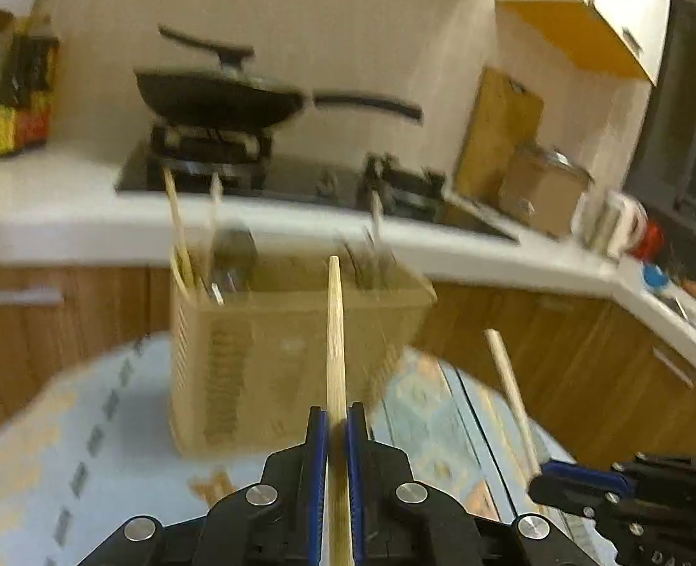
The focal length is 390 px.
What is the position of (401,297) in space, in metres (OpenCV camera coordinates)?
(0.038, 0.010, 0.275)

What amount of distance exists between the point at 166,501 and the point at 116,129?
87.4 centimetres

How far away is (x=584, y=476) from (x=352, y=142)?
102.9cm

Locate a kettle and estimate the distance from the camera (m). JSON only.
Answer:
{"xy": [616, 219], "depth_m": 1.016}

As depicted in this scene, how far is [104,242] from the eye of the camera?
353 millimetres

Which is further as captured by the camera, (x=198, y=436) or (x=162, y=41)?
(x=162, y=41)

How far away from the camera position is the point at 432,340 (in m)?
0.677

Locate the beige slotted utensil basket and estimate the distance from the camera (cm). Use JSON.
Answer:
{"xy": [270, 366], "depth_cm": 24.7}

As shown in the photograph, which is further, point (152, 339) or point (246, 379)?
point (152, 339)

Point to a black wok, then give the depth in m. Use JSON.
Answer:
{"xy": [225, 99], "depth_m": 0.520}

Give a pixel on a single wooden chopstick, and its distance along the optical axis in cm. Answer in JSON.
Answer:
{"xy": [334, 334], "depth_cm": 15.0}

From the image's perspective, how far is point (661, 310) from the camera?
758mm

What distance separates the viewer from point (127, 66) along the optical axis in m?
0.711

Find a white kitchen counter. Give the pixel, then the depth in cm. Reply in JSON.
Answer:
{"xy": [21, 213], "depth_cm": 30.7}

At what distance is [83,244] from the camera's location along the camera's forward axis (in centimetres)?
34.2

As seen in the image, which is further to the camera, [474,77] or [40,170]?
[474,77]

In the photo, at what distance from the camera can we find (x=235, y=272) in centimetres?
26.1

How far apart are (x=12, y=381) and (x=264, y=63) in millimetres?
869

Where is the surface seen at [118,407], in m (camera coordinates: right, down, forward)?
(-0.195, 0.101, 0.277)

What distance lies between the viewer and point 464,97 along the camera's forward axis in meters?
1.121

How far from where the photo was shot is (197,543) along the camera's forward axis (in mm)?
58

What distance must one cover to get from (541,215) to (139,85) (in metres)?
1.037
